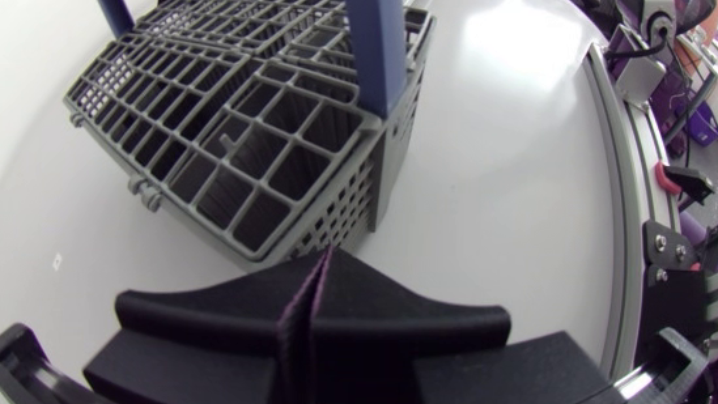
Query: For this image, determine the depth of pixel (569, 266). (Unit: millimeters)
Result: I'd say 190 millimeters.
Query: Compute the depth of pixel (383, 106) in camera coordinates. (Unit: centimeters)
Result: It's about 11.3 centimeters away.
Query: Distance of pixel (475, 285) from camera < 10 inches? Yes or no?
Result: Yes.
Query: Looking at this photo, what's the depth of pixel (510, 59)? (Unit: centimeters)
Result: 29.6 centimeters or so.
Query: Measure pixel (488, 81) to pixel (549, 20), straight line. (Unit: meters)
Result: Close to 0.269 meters.
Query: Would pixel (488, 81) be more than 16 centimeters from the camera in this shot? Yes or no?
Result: Yes.
